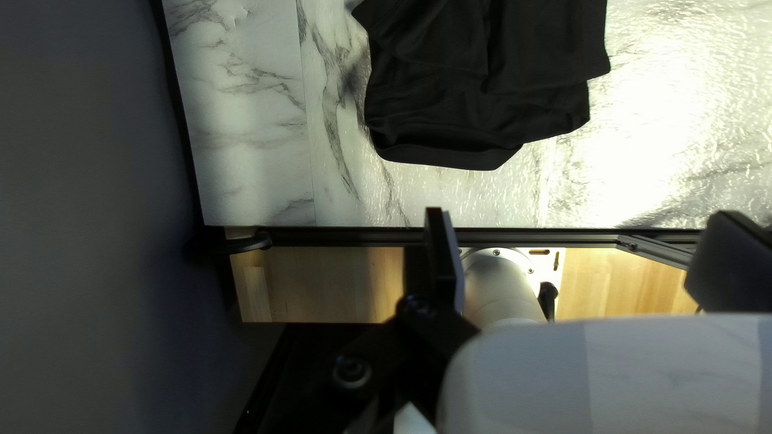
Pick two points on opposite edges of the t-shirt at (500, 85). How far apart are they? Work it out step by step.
True span ≈ 24.8 cm
Edges: (367, 85), (586, 85)
Span in pixels = 586 - 367 = 219 px
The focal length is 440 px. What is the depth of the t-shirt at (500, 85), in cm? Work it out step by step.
Distance = focal length · true span / span in pixels = 440 · 24.8 / 219 = 49.8 cm
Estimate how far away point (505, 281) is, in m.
0.510
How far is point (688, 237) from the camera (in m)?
0.565
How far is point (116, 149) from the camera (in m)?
0.463
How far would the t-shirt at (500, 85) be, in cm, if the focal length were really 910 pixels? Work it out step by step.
Distance = focal length · true span / span in pixels = 910 · 24.8 / 219 = 103.1 cm
